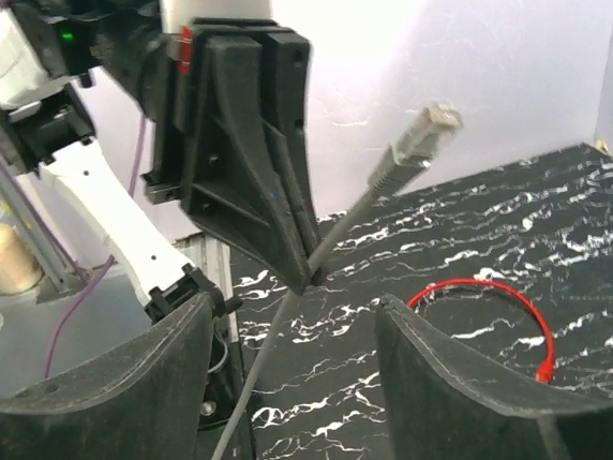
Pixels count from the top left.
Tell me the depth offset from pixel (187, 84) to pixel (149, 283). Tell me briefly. By about 11.7 in.
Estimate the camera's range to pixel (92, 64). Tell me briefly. Pixel (92, 64) sits about 12.0 in away.
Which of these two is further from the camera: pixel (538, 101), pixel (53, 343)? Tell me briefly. Pixel (538, 101) is farther.
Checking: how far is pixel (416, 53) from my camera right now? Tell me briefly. It's about 30.3 in away.
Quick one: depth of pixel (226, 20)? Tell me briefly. The depth is 8.6 in.
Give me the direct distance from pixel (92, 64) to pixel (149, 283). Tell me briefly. I'd say 10.5 in.
